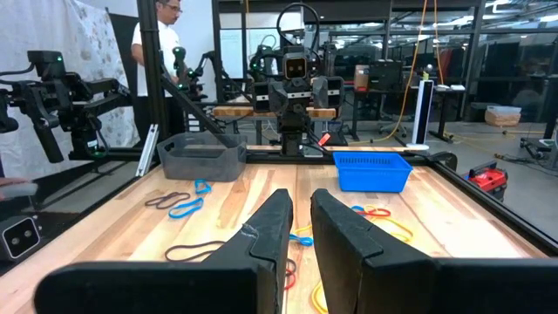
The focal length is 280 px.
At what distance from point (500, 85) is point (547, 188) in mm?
2744

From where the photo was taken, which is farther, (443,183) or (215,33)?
(215,33)

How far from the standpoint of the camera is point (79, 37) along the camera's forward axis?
3007 mm

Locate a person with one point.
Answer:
(174, 43)

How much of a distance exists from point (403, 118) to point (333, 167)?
11.520 ft

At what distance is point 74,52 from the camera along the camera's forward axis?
9.550ft

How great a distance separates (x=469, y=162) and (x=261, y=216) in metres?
3.692

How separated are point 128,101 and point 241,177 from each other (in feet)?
2.126

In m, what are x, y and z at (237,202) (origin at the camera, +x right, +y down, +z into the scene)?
(-0.078, 0.094, 0.554)

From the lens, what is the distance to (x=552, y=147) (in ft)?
10.361

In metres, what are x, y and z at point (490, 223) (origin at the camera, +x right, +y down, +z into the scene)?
(0.356, 0.116, 0.469)

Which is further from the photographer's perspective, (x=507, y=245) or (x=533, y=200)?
(x=533, y=200)

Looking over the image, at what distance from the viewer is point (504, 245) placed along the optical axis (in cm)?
41.1

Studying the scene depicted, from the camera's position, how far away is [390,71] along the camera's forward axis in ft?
11.401

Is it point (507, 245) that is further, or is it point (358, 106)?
point (358, 106)

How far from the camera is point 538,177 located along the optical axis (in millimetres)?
2788

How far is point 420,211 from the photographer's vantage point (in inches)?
20.23

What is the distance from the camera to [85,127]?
79.5 cm
